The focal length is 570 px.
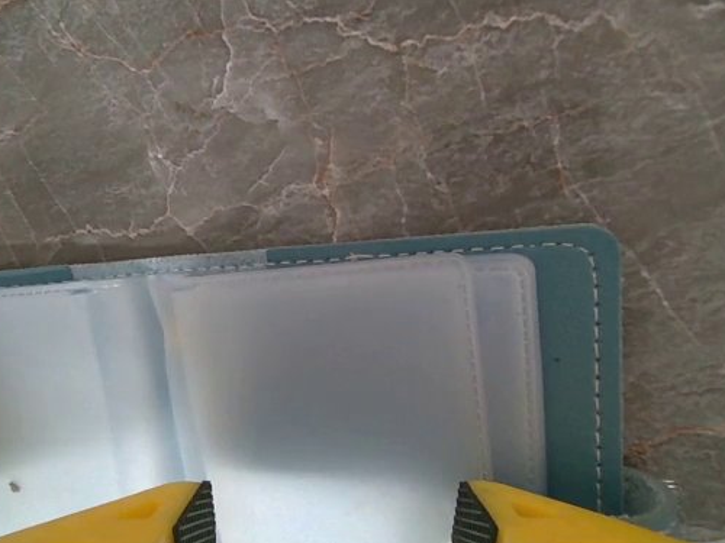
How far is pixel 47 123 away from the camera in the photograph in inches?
4.40

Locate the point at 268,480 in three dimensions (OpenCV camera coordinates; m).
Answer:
(-0.018, 0.040, 0.107)

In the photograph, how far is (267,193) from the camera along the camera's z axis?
0.104 metres

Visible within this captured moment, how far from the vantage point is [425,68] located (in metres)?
0.094

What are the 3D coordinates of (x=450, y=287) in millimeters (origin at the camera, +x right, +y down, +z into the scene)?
(14, 3, 94)

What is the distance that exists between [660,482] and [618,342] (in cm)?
2.5

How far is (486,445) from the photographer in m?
0.097

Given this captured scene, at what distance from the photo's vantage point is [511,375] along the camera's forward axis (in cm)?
9.5

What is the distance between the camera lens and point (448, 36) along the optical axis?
9.2cm

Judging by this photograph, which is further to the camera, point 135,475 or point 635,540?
point 135,475

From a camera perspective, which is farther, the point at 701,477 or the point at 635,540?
the point at 701,477

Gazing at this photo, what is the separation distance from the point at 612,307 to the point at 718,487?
0.117 ft

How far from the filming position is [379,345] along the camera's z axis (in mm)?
98

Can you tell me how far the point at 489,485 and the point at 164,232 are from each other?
2.95 inches

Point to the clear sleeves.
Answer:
[326, 371]

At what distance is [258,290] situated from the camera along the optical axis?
0.337ft

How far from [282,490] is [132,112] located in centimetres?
7.8

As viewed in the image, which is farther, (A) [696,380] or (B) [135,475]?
(B) [135,475]
